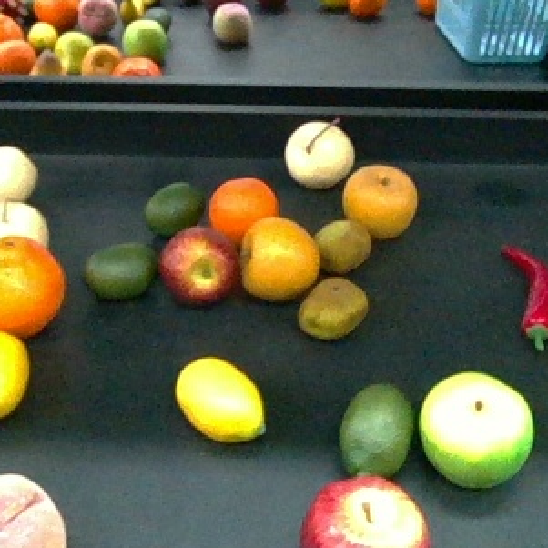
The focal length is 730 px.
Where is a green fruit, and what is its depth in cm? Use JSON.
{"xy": [377, 423], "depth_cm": 56.9}
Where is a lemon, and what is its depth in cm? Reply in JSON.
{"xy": [221, 401], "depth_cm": 59.7}
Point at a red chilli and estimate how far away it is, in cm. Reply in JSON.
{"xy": [539, 314], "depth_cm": 71.4}
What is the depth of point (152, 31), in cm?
134.8
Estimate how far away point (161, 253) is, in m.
0.773
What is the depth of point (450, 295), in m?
0.771
